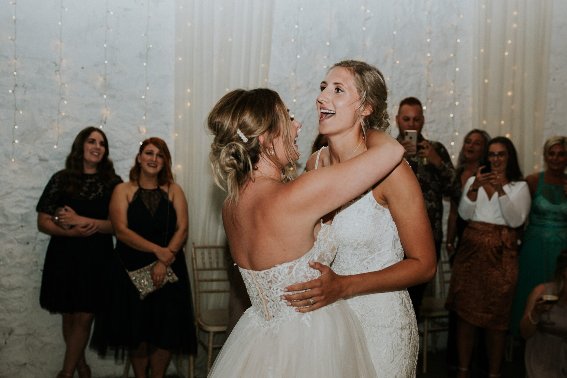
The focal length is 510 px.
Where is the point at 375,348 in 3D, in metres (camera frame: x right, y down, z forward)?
(0.31, 0.55, 1.74)

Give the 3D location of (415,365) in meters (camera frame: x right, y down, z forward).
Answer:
(0.48, 0.64, 1.85)

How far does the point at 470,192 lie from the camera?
372 cm

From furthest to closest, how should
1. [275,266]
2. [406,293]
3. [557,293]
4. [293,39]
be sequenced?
1. [293,39]
2. [557,293]
3. [406,293]
4. [275,266]

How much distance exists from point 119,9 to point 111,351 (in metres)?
2.47

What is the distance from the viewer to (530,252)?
375 cm

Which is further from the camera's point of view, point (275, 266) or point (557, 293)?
point (557, 293)

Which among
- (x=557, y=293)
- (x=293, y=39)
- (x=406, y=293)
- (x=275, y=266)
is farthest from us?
(x=293, y=39)

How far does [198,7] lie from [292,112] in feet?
3.39

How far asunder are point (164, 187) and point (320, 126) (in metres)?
1.82

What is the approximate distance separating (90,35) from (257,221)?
9.20ft

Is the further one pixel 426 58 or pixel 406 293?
pixel 426 58

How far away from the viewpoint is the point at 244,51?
12.6 ft

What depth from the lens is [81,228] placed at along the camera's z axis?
133 inches

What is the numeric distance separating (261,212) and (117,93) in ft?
8.70

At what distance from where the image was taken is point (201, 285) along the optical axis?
382cm

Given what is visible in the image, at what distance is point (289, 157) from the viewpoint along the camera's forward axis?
163cm

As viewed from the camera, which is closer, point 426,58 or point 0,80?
point 0,80

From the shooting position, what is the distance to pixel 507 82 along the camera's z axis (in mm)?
4412

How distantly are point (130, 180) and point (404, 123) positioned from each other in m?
1.98

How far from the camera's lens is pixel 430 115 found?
4.43 meters

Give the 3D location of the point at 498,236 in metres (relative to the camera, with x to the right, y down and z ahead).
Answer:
(1.50, 0.33, 3.57)

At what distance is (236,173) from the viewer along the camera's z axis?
1.57 m
